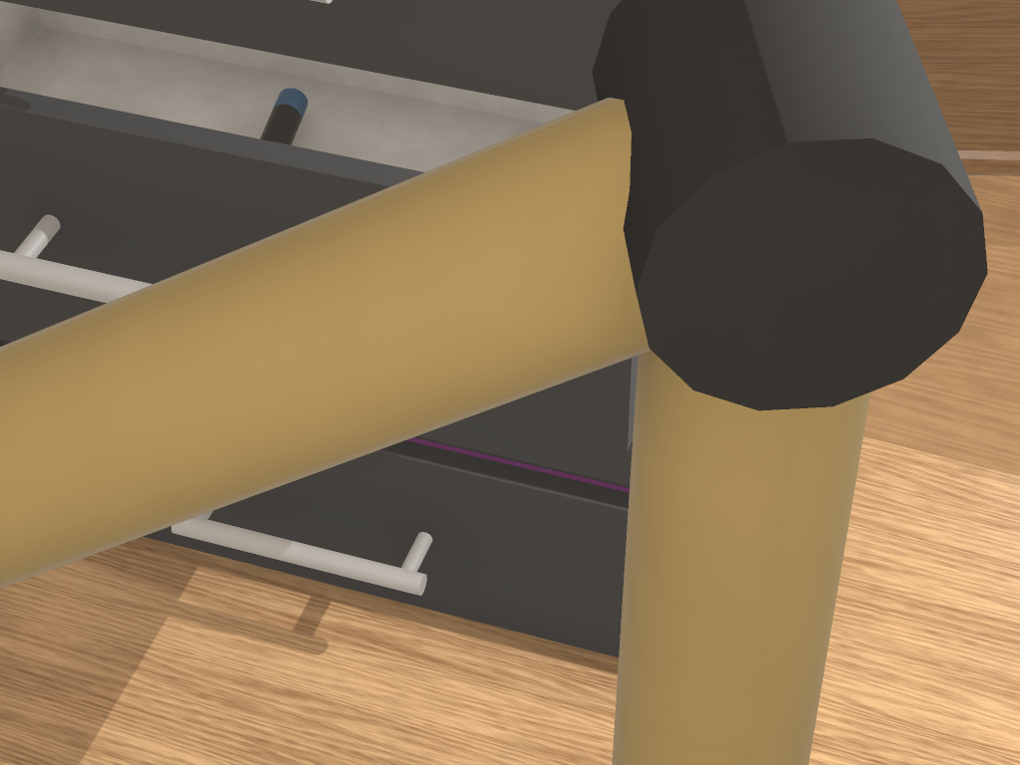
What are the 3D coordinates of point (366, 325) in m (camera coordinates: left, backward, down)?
(0.038, -0.551, -0.015)

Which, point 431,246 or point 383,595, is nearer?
point 431,246

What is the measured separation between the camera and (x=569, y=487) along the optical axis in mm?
1000

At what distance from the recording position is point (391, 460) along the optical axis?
1021 millimetres

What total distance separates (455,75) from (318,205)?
2.78 inches

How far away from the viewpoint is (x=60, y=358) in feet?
1.927

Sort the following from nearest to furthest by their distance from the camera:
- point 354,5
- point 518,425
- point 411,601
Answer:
point 354,5 → point 518,425 → point 411,601

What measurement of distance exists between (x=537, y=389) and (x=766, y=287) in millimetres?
84

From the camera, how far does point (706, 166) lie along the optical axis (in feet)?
1.614

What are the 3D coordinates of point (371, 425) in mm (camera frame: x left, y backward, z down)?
(38, -568, 12)

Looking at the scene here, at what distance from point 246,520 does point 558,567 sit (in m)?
0.171

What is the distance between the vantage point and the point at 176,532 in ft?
3.461

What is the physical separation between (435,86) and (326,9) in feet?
0.677

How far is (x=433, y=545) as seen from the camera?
1.052 meters

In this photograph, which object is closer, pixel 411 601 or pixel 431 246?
pixel 431 246

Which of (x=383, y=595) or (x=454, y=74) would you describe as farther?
(x=383, y=595)

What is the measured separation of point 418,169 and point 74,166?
0.188 meters

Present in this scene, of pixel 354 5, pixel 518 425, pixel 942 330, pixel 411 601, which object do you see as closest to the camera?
pixel 942 330

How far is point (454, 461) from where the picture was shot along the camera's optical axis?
39.90 inches

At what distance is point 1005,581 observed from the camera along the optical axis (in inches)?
44.02

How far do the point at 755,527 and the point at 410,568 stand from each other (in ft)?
1.499

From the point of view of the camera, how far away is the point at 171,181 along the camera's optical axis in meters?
0.802

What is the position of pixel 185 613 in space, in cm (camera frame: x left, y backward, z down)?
(17.1, -110.4, 12.1)
